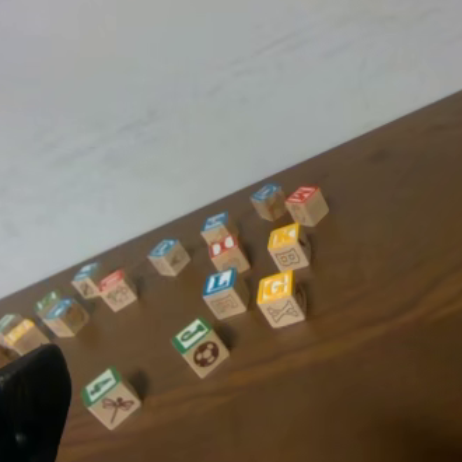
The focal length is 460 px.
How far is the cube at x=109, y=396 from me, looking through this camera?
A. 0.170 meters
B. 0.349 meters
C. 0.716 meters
B
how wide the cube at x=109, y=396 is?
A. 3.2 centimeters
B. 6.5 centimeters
A
